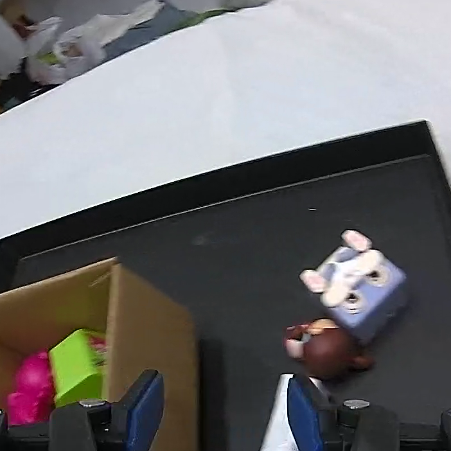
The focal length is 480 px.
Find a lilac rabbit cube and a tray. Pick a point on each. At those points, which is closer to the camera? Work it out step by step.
Lilac rabbit cube: pixel (358, 285), depth ≈ 26.4 cm
Tray: pixel (249, 256), depth ≈ 35.2 cm
Comparison: 26.4 < 35.2
Answer: lilac rabbit cube
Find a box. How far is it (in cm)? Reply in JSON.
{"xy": [146, 332], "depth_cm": 25.9}
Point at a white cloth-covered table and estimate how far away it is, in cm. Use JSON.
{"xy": [211, 100], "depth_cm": 45.8}
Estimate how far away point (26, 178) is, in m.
0.539
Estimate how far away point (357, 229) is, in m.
0.326
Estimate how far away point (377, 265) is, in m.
0.264
